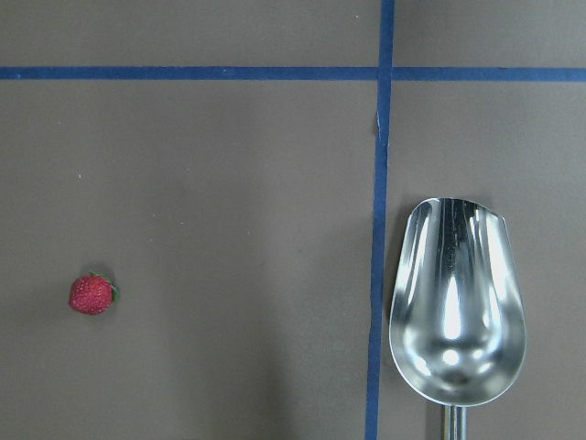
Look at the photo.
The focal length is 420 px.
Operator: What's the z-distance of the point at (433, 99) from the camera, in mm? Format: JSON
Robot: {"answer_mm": 324}
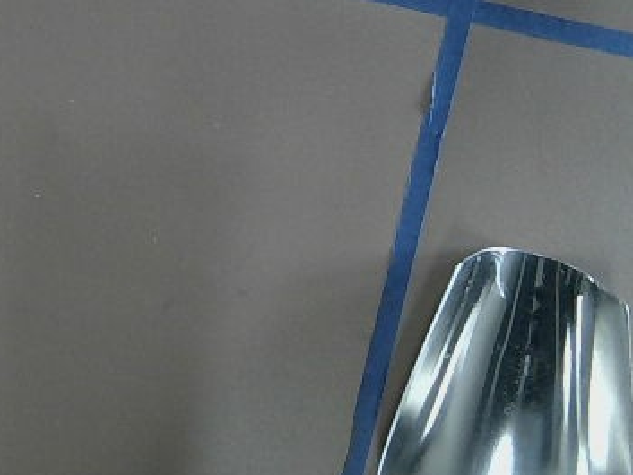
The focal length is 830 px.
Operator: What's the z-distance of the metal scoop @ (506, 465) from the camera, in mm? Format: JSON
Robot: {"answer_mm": 342}
